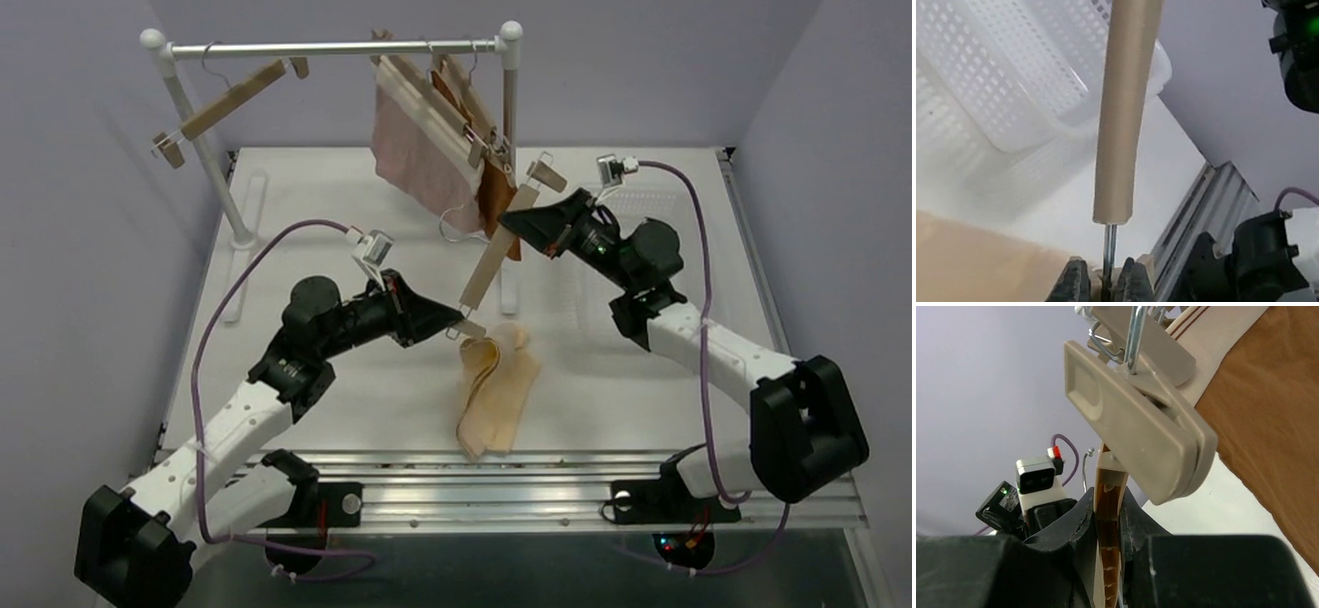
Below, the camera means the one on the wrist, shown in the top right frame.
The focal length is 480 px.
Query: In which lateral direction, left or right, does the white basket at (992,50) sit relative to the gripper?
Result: Going by the photo, left.
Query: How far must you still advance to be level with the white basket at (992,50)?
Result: 248 millimetres in the pointing direction.
